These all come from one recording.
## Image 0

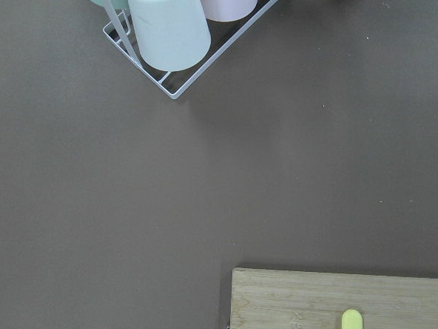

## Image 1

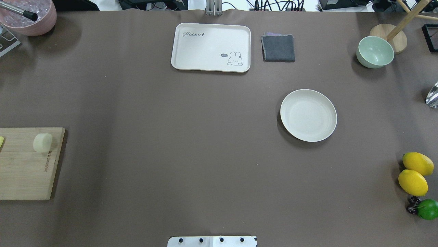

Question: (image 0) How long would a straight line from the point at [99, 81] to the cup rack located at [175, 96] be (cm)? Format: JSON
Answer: {"result_cm": 10.3}

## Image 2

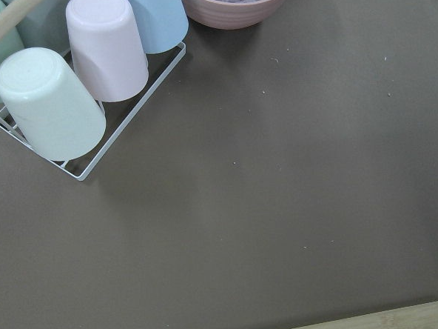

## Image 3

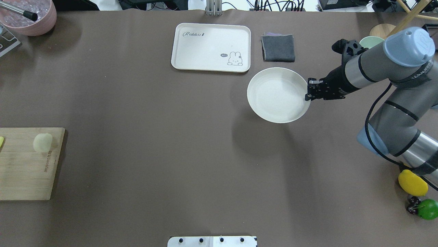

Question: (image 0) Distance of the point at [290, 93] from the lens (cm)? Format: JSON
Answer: {"result_cm": 43.8}

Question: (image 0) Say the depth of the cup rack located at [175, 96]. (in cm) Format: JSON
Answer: {"result_cm": 43.1}

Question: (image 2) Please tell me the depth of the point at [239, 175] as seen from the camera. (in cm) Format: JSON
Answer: {"result_cm": 43.6}

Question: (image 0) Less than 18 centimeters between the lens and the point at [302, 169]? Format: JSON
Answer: {"result": false}

